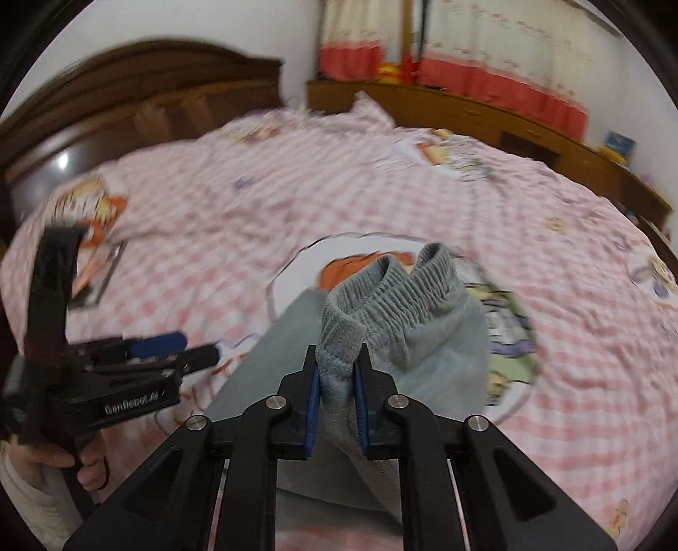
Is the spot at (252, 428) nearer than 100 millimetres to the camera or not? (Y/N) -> Y
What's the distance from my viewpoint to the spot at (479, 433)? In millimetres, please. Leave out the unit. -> 60
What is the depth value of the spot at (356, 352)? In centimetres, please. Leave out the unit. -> 11
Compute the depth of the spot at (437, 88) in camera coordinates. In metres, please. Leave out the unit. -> 1.69
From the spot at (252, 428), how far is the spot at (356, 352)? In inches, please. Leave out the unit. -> 2
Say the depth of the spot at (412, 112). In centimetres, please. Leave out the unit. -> 170
